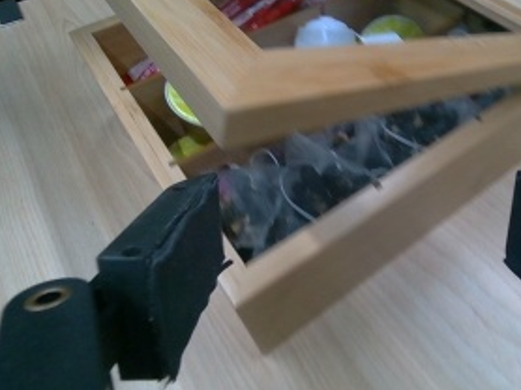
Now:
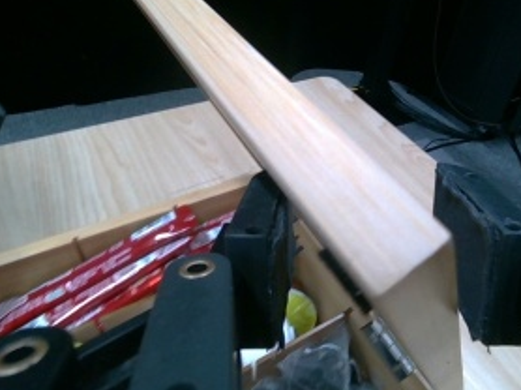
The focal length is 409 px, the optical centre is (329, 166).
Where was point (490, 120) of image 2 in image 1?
out of view
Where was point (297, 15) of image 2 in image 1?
out of view
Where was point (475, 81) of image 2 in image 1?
out of view
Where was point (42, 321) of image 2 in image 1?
hidden
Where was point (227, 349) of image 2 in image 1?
on the gripper
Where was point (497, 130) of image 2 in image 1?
out of view
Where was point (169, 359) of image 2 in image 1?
on the gripper
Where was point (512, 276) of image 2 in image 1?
on the gripper
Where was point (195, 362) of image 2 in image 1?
on the gripper
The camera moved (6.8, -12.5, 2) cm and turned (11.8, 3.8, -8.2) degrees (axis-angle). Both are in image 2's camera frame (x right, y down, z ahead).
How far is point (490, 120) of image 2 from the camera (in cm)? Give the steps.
Match in image 1: out of view, so can't triangulate
Depth ≈ 162.9 cm
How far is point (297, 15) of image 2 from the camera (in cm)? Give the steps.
Match in image 1: out of view, so can't triangulate
Depth ≈ 154.8 cm
